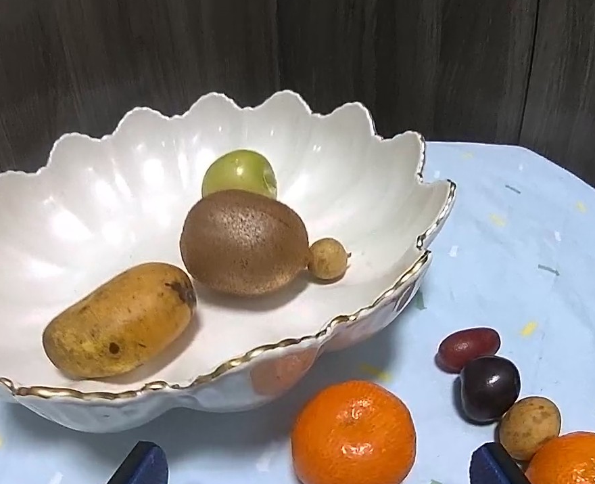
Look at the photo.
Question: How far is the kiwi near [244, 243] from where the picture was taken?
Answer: The depth is 18.8 cm.

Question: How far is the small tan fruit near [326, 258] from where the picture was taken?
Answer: The depth is 21.0 cm.

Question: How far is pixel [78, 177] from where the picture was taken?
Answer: The depth is 28.2 cm.

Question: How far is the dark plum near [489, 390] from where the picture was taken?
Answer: The depth is 14.6 cm.

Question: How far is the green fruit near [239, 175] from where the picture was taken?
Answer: The depth is 24.7 cm.

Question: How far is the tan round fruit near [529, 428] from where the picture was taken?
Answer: The depth is 12.8 cm.

